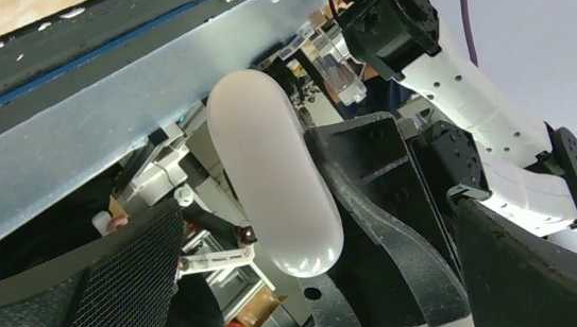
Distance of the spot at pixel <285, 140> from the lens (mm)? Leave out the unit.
129
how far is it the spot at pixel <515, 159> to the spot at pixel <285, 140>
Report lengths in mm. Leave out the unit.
446
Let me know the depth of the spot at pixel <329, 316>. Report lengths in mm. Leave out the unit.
212
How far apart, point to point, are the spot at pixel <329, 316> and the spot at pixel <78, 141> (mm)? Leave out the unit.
401
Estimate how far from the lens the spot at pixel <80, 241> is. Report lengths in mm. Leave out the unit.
981
